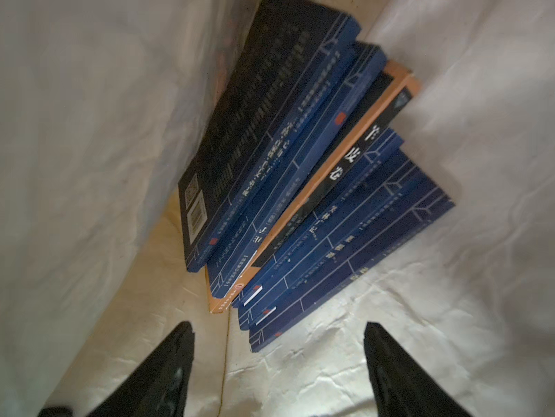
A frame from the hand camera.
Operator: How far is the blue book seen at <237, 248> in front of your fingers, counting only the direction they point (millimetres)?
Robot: 62 mm
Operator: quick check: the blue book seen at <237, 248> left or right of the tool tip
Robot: left
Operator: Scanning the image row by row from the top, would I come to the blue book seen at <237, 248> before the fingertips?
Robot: yes
